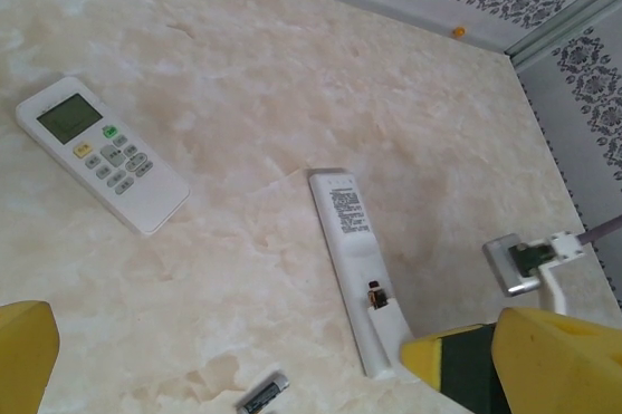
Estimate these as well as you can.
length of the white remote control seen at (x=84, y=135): 0.13 m.
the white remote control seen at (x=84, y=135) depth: 0.32 m.
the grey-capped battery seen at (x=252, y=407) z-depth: 0.30 m.
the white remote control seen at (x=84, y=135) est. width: 0.06 m.
